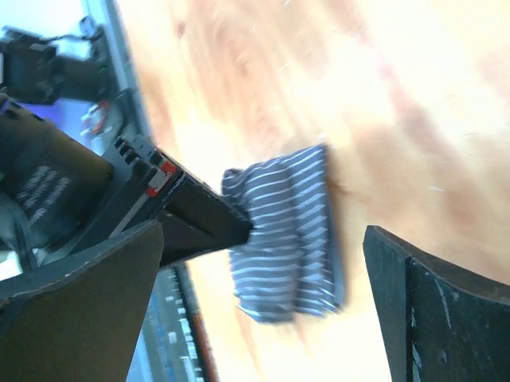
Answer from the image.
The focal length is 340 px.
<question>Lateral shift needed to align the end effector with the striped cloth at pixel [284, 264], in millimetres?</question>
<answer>right by 12 millimetres</answer>
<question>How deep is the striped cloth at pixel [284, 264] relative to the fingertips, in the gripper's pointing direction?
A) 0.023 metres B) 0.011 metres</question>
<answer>A</answer>
